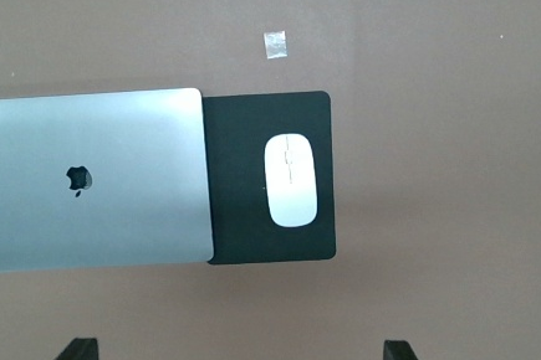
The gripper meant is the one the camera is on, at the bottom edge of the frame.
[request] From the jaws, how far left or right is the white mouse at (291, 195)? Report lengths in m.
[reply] Right: 0.033 meters.
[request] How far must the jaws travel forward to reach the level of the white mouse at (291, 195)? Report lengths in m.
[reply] 0.424 meters.
